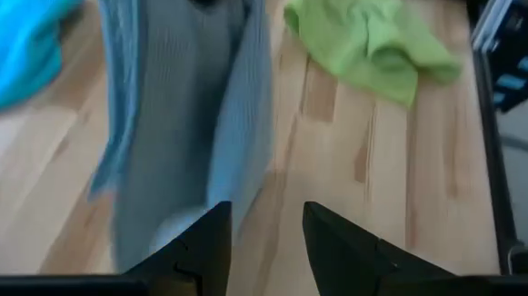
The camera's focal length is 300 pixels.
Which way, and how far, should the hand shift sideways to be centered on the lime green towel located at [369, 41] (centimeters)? right by 14.6
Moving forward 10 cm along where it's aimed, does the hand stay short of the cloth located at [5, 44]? Yes
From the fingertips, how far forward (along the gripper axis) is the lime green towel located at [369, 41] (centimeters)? 30.8
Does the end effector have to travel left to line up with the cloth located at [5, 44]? Yes
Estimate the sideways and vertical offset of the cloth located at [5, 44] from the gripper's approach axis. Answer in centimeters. left by 25.7; up by 7.0
